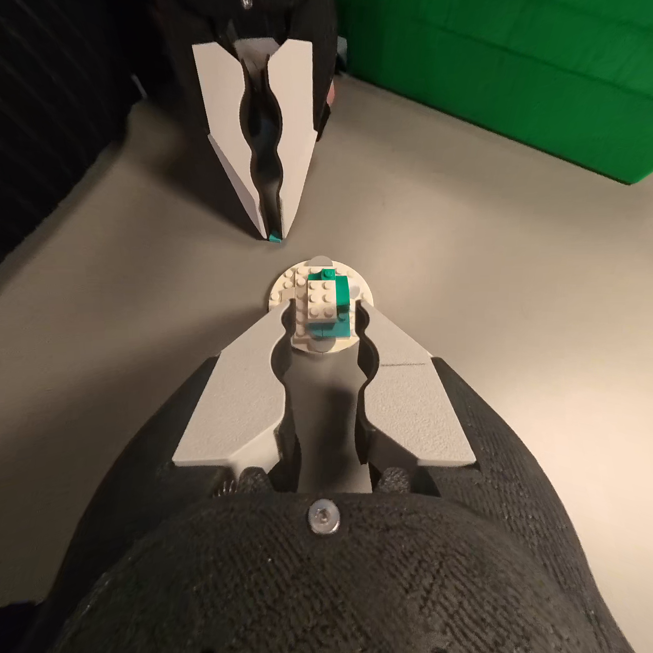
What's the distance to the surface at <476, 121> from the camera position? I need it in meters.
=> 0.237 m.
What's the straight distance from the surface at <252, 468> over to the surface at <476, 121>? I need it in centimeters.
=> 31.0 cm.
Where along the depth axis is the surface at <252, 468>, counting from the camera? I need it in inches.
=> 2.4 in.
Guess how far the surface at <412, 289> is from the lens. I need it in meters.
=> 0.176 m.
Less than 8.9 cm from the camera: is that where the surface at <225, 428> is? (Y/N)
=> Y.
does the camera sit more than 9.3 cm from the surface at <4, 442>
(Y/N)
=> Y.
